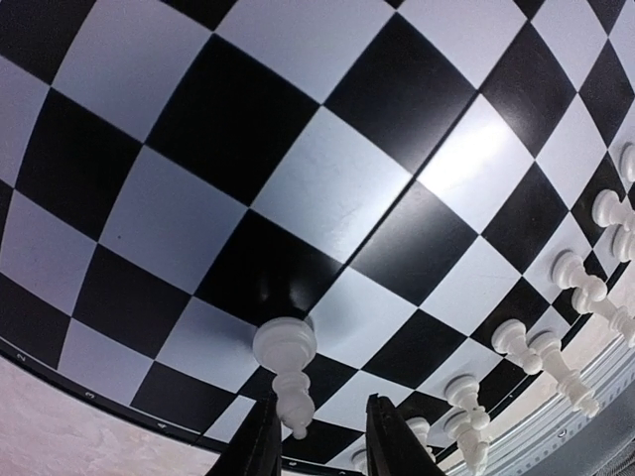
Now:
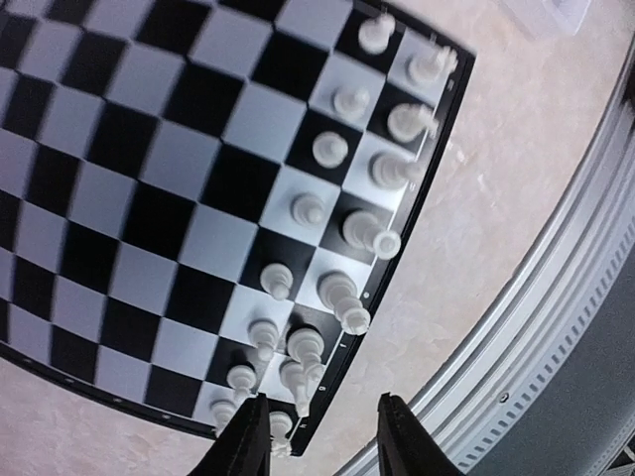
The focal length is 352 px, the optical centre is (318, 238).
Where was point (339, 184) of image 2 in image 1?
[591, 246]
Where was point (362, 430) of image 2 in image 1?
[455, 458]
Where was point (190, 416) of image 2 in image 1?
[323, 464]
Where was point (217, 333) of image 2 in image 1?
[413, 389]
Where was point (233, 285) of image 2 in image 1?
[462, 340]
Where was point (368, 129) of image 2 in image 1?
[627, 195]
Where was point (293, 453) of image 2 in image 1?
out of view
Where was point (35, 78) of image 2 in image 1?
out of view
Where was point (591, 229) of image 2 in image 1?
out of view
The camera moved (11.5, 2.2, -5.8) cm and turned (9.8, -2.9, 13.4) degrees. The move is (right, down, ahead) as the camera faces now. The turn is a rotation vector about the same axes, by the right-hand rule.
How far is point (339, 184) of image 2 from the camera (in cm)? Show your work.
In image 1: (591, 246)
Lens distortion: too large to triangulate
Depth by eye ≈ 17.3 cm
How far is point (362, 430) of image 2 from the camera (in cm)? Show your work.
In image 1: (455, 458)
Lens distortion: too large to triangulate
Depth by eye ≈ 23.1 cm
